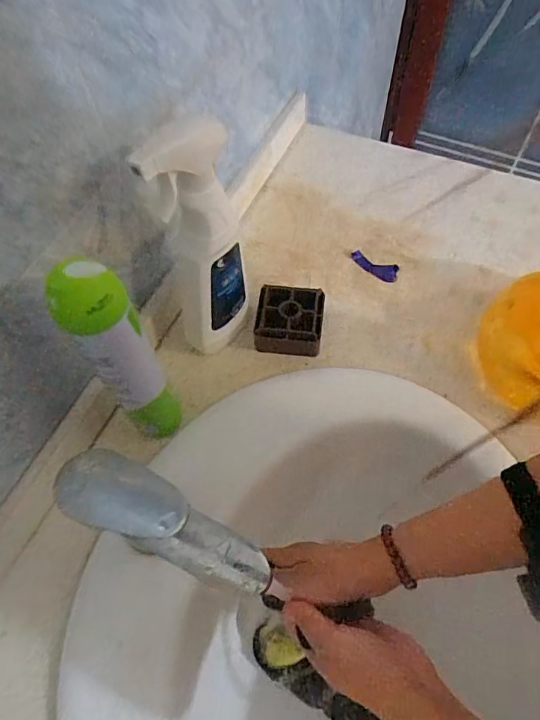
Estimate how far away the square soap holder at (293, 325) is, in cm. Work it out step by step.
Opposite edges: (292, 286), (285, 354)
Physical size ≈ 8.3 cm
Apparent size = √((292 − 285)² + (354 − 286)²) = 68 px
Focal length ≈ 470 px
Depth = focal length × physical size ÷ apparent size = 470 × 8.3 ÷ 68 = 57.4 cm
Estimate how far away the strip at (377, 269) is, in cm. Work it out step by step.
Opposite edges: (349, 257), (398, 275)
Physical size ≈ 7.1 cm
Apparent size = √((398 − 349)² + (275 − 257)²) = 52 px
Depth = focal length × physical size ÷ apparent size = 470 × 7.1 ÷ 52 = 64.2 cm
